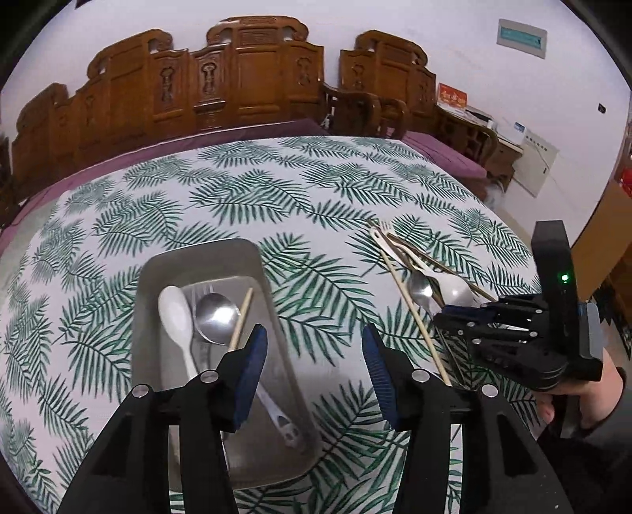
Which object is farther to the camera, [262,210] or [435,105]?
[435,105]

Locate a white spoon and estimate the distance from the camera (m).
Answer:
(176,312), 0.204 m

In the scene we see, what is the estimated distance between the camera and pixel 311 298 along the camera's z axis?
0.255 meters

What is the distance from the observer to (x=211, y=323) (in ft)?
0.666

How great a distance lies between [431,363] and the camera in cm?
21.3

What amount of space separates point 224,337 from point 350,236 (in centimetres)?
21.0

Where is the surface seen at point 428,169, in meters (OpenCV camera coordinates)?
(0.301, -0.267, 0.561)

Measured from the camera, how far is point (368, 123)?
2.377 ft

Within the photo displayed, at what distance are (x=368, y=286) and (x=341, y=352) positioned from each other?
0.089m

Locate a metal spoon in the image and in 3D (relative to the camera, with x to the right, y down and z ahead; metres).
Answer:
(215, 316), at (-0.091, 0.044, 0.205)

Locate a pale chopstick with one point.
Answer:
(242,318)

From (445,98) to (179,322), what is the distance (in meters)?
1.915

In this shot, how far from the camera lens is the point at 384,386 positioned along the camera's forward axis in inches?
3.10

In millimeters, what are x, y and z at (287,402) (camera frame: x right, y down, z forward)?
(-23, 111, 181)

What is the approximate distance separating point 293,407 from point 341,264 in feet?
0.570

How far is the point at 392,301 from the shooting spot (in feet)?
0.860

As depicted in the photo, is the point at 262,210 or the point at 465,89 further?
the point at 465,89

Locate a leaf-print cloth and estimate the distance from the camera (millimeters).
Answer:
[300, 190], 403 millimeters

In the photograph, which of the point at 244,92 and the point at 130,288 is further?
the point at 244,92

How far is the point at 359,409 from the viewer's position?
0.180m

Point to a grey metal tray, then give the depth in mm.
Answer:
[205, 253], 228 mm

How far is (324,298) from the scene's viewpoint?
257 millimetres
